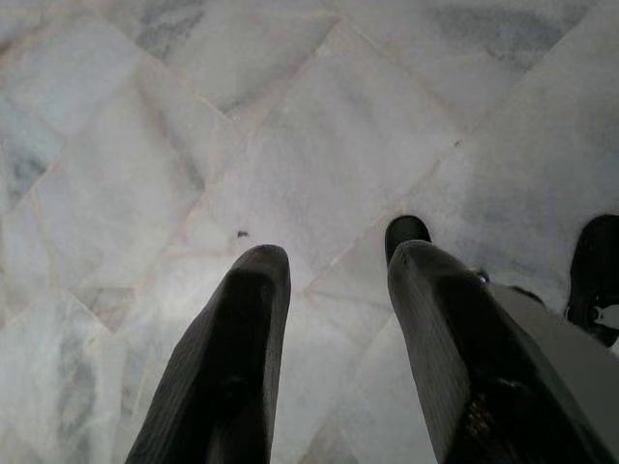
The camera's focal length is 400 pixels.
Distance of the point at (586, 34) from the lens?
Roughly 59 centimetres
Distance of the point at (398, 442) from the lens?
Roughly 66 centimetres
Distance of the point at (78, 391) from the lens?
Roughly 79 centimetres
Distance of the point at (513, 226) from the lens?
Roughly 62 centimetres
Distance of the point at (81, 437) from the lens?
Roughly 79 centimetres
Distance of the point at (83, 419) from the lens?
Roughly 79 centimetres
